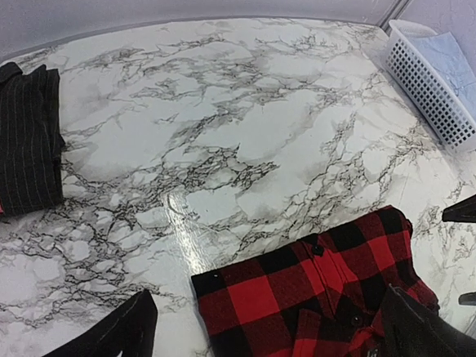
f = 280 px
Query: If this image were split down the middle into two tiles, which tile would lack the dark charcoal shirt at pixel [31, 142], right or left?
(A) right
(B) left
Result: A
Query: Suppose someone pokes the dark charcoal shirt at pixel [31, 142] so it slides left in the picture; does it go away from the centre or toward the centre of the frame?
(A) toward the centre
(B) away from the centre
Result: B
